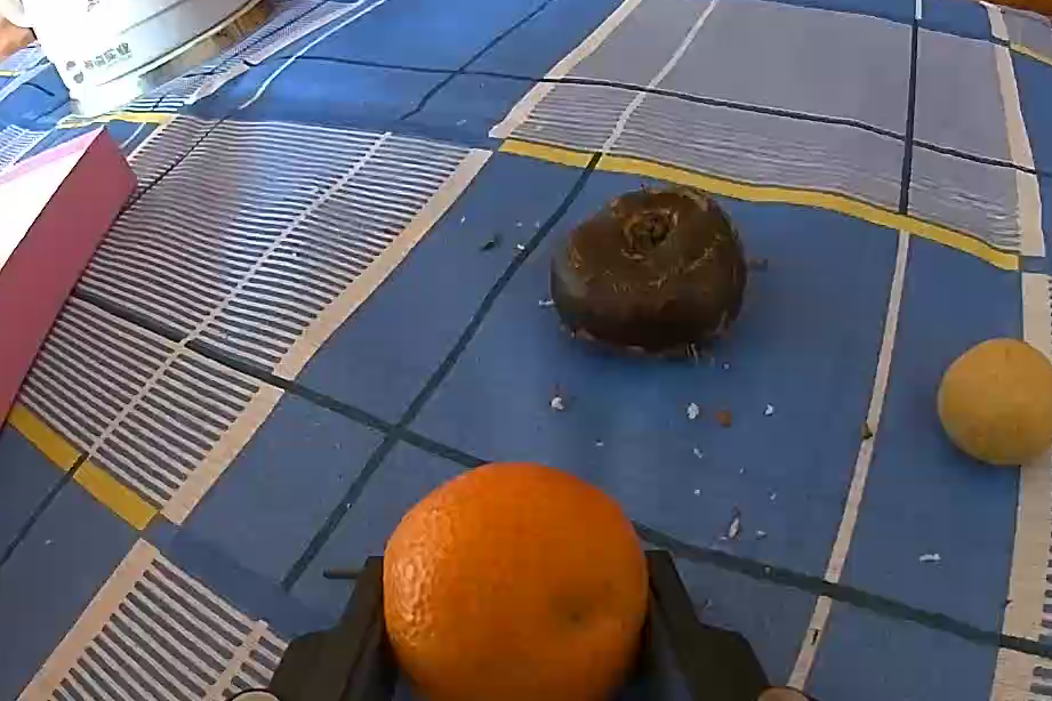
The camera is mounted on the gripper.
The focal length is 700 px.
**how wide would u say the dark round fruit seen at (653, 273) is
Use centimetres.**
4.3

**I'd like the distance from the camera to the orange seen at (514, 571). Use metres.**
0.093

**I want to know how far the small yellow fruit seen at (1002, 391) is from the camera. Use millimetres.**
112

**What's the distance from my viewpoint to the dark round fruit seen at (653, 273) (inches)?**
5.6

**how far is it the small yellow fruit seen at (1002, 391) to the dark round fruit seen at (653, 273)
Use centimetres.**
7.6

